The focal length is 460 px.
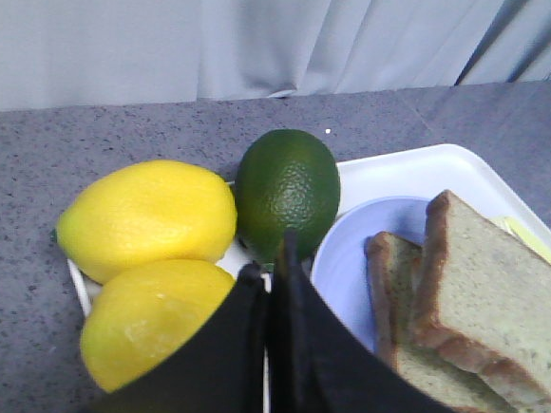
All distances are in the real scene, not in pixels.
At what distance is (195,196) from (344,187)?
6.60 inches

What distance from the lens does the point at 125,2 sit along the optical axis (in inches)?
10.81

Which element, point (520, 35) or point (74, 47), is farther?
point (520, 35)

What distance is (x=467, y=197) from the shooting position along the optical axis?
0.419 m

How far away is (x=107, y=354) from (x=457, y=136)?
0.432 meters

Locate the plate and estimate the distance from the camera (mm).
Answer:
[352, 259], 315 mm

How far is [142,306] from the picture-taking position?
0.594 feet

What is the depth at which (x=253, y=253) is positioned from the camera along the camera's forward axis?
275 millimetres

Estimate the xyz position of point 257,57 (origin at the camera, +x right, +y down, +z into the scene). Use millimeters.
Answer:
(-14, -119, 370)

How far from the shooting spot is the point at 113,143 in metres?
0.310

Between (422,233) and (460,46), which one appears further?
(460,46)

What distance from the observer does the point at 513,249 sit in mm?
293

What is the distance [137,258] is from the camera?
207 mm

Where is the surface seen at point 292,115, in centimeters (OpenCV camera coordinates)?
(1.5, -8.1, 40.9)

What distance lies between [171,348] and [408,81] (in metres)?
0.429

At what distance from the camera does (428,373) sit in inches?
9.79

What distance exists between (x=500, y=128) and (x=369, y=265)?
1.105 feet

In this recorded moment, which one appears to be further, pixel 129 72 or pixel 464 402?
pixel 129 72
